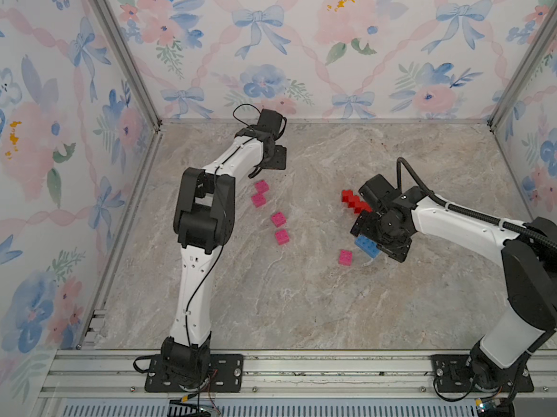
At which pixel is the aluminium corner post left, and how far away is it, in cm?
(148, 104), 118.3 cm
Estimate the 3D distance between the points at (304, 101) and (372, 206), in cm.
55.5
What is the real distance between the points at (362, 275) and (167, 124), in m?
0.826
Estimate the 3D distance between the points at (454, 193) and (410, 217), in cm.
47.9
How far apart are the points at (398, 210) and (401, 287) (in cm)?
31.5
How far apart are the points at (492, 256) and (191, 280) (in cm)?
49.3
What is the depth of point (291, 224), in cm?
98.9
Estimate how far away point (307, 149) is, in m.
1.163
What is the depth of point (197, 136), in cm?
118.9
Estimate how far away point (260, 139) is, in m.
0.784
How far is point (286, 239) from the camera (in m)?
0.951
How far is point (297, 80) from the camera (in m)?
1.147
